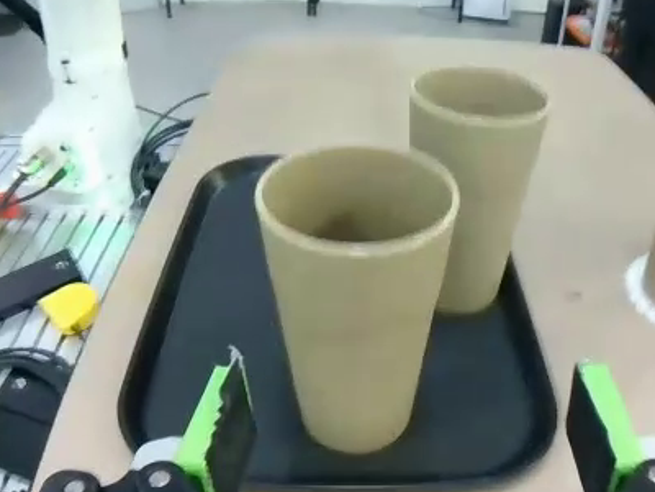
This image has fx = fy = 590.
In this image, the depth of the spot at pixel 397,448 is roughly 0.33 meters.
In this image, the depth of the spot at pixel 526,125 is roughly 0.31 meters.
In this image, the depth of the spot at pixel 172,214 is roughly 0.52 meters.
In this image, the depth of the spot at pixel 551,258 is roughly 0.46 meters.
